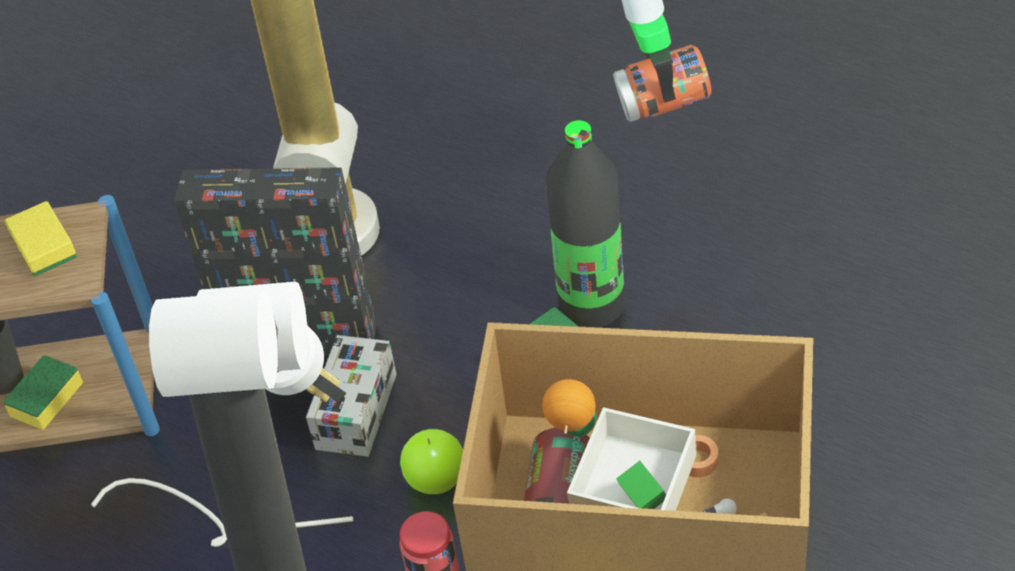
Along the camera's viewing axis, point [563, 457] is 6.5 ft out.
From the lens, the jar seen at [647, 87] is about 6.8 ft away.
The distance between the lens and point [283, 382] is 5.3 ft.
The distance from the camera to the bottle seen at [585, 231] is 6.8 ft.
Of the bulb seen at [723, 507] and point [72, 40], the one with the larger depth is point [72, 40].
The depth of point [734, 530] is 5.9 ft.
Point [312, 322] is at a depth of 7.1 ft.
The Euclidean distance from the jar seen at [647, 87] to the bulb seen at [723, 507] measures 1.7 ft.
